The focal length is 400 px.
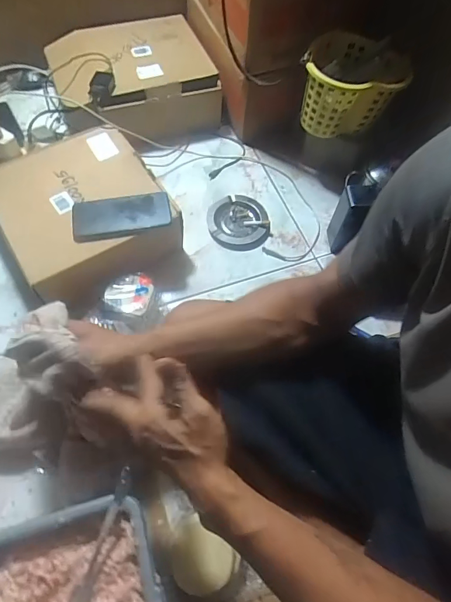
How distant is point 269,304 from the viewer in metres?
0.48

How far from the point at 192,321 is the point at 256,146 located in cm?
54.5

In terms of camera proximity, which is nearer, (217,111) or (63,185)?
(63,185)

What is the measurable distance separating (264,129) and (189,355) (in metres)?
0.58

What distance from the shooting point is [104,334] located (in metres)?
0.48

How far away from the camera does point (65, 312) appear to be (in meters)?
0.52

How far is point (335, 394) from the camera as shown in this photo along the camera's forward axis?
51.4cm

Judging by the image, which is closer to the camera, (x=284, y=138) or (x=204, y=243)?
(x=204, y=243)

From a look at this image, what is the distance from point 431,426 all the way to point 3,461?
1.769 feet

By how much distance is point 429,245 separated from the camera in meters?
0.30

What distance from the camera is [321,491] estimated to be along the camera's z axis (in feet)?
1.60

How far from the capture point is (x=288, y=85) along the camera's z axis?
2.510 feet

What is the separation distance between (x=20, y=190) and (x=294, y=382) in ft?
1.71

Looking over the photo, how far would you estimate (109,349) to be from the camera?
0.47 m

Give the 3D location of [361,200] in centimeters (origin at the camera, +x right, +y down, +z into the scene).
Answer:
(22.4, -16.5, 65.5)

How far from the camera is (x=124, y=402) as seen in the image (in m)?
0.42

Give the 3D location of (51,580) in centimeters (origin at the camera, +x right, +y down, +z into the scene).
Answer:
(-18.3, 29.4, 41.8)

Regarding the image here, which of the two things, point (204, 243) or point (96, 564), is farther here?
point (204, 243)

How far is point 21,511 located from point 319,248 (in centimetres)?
64.5

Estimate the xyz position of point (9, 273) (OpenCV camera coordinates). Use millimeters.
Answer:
(-384, -48, 705)

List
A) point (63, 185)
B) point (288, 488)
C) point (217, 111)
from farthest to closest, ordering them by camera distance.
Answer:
1. point (217, 111)
2. point (63, 185)
3. point (288, 488)

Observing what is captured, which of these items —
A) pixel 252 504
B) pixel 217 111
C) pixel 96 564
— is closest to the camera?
pixel 252 504

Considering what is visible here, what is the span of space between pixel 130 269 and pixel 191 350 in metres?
0.26
